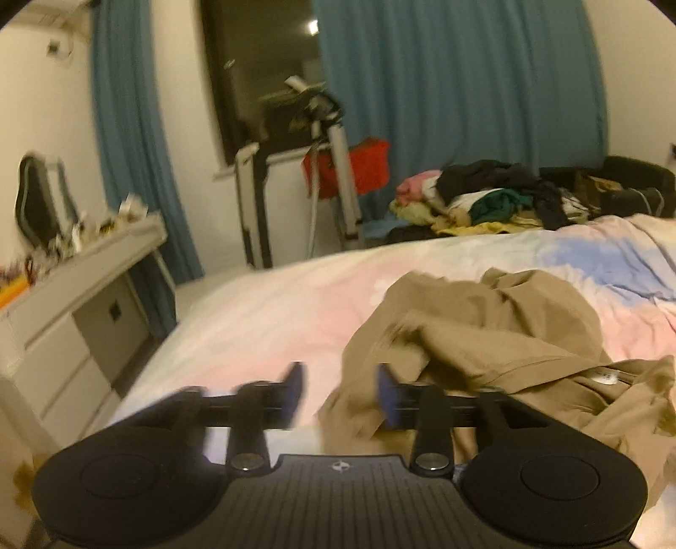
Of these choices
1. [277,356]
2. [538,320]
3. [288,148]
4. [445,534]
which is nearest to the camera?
[445,534]

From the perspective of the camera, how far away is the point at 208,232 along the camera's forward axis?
5.498 ft

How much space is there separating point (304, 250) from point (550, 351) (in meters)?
1.558

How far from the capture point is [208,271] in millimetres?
1787

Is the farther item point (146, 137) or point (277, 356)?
point (146, 137)

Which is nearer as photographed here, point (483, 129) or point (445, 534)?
point (445, 534)

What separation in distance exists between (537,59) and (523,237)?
1.473 meters

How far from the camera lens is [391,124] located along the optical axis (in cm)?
135.0

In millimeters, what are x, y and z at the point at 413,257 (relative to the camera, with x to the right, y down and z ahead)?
(129, -68, 554)

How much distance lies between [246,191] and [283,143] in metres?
0.591

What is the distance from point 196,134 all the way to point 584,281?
1.776 m

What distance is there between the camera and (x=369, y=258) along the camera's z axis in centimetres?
57.3

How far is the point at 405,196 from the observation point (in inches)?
51.36

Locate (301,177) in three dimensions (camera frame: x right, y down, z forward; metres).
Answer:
(-0.206, -0.603, 1.520)

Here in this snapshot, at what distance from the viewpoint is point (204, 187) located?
1.558 metres

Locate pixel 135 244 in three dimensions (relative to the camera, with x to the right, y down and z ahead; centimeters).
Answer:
(-96.0, -23.8, 122.3)

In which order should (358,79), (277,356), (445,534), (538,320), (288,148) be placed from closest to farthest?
(445,534) < (538,320) < (277,356) < (358,79) < (288,148)

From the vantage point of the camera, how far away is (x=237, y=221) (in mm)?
1654

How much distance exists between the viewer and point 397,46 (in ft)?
3.731

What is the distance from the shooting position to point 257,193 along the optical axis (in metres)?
1.026

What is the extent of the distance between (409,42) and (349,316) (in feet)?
4.872

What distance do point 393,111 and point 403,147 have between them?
0.611 feet

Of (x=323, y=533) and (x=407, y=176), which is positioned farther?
(x=407, y=176)
